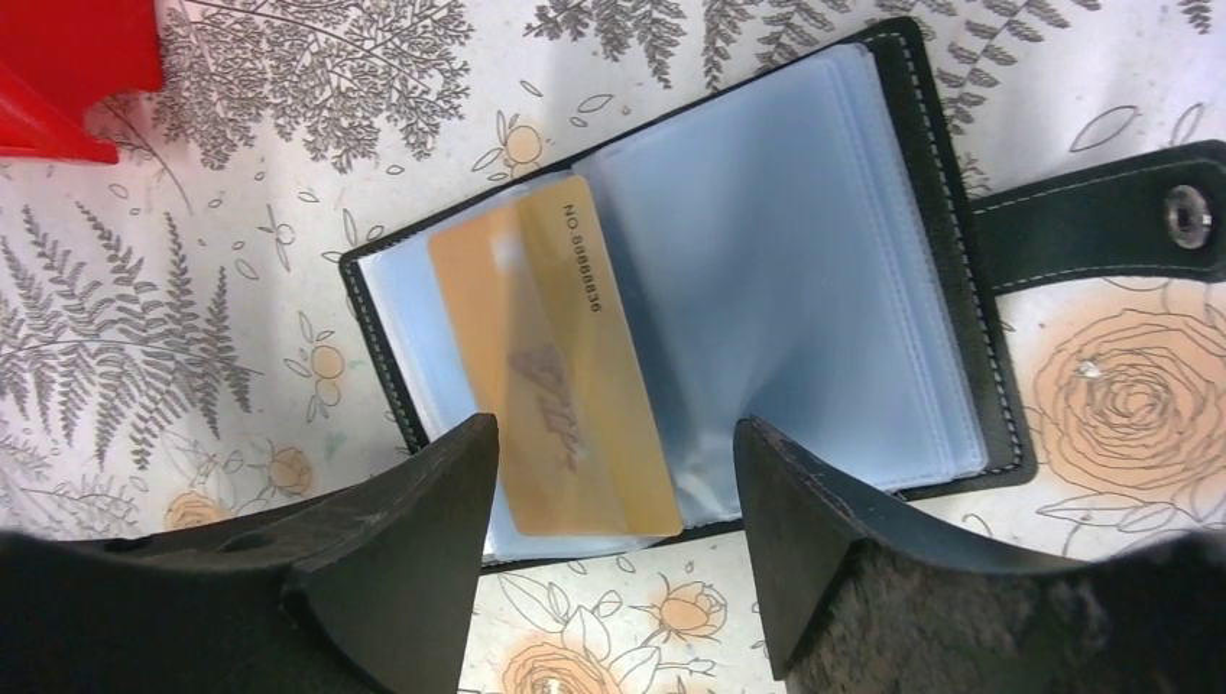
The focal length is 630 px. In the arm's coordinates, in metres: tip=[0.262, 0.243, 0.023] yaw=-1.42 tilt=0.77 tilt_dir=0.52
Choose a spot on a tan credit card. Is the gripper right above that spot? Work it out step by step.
Tan credit card: at (557, 363)
Spot straight below the gripper: (615, 431)
Gap right in the picture ≈ -0.014 m
Gap up in the picture ≈ 0.015 m
Picture right, in the arm's axes = (cos(yaw), sin(yaw)) = (cos(-1.42), sin(-1.42)) = (0.150, -0.989)
Picture up, in the arm's axes = (-sin(yaw), cos(yaw)) = (0.989, 0.150)
Move = gap right × picture right + gap up × picture up = -0.014 × (0.150, -0.989) + 0.015 × (0.989, 0.150) = (0.013, 0.016) m
Goal = tip + move = (0.262, 0.243) + (0.013, 0.016) = (0.275, 0.259) m
Length of the move = √(0.013² + 0.016²) = 0.021 m
Lined up (within 0.02 m)? 0.021 ≥ 0.02, so no
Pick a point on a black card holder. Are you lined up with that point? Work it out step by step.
Black card holder: at (973, 333)
Spot straight below the gripper: (615, 431)
Gap right in the picture ≈ 0.078 m
Gap up in the picture ≈ 0.025 m
Picture right, in the arm's axes = (cos(yaw), sin(yaw)) = (cos(-1.42), sin(-1.42)) = (0.150, -0.989)
Picture up, in the arm's axes = (-sin(yaw), cos(yaw)) = (0.989, 0.150)
Move = gap right × picture right + gap up × picture up = 0.078 × (0.150, -0.989) + 0.025 × (0.989, 0.150) = (0.036, -0.073) m
Goal = tip + move = (0.262, 0.243) + (0.036, -0.073) = (0.298, 0.170) m
Length of the move = √(0.036² + (-0.073)²) = 0.081 m
Lined up (within 0.02 m)? 0.081 ≥ 0.02, so no
